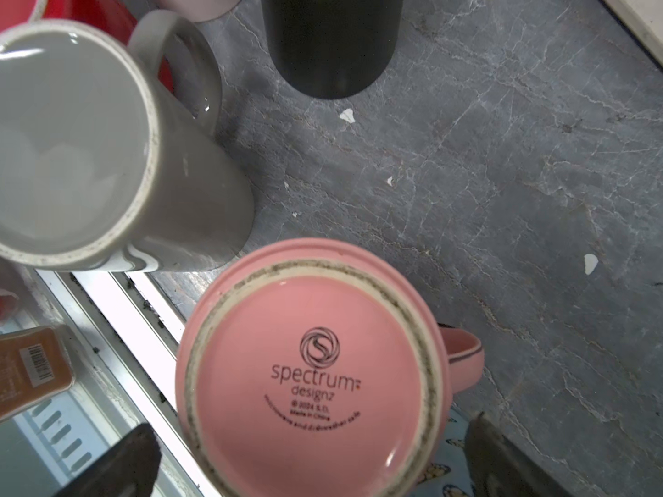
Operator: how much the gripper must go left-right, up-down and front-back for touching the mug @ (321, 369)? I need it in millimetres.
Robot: Right 4mm, up 23mm and forward 4mm
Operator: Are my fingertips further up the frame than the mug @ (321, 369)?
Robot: No
